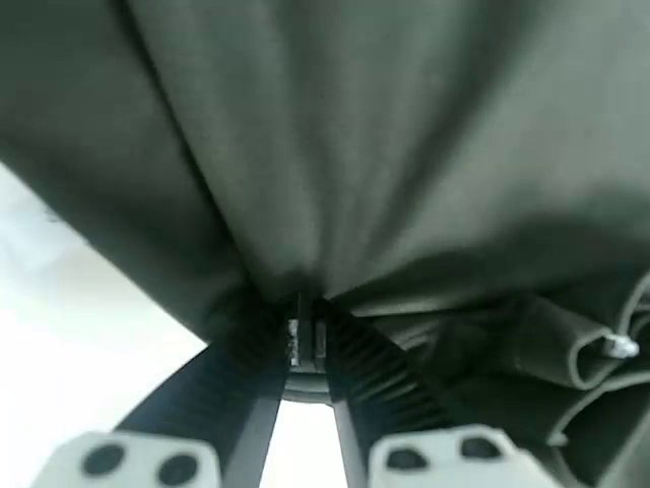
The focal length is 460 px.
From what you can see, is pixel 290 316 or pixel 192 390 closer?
pixel 192 390

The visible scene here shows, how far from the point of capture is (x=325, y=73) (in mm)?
115

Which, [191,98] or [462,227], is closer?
[191,98]

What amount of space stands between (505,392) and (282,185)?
9.1cm

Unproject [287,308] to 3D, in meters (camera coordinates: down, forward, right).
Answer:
(0.017, 0.123, -0.013)

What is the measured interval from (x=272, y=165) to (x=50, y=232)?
2.47 inches

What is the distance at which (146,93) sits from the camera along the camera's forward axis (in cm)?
11.5

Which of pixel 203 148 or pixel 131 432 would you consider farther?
pixel 203 148

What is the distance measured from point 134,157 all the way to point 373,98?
0.064 meters

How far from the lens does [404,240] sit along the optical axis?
0.136m

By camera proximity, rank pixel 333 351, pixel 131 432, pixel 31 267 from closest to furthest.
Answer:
pixel 131 432
pixel 333 351
pixel 31 267

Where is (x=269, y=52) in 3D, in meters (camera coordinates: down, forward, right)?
(-0.046, 0.110, -0.016)

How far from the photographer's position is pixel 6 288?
5.20 inches

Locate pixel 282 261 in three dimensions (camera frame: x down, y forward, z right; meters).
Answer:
(0.005, 0.133, -0.015)

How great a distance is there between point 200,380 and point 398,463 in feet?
0.141

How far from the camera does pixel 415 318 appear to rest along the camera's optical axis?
14.9cm

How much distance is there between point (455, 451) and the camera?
0.244 ft

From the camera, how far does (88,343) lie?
0.141 meters

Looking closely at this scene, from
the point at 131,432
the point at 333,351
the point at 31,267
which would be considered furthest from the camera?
the point at 31,267

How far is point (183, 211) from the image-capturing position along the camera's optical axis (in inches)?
5.01

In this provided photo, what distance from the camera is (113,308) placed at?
0.445 ft

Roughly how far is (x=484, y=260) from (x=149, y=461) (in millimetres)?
108

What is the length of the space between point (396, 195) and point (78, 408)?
0.126m
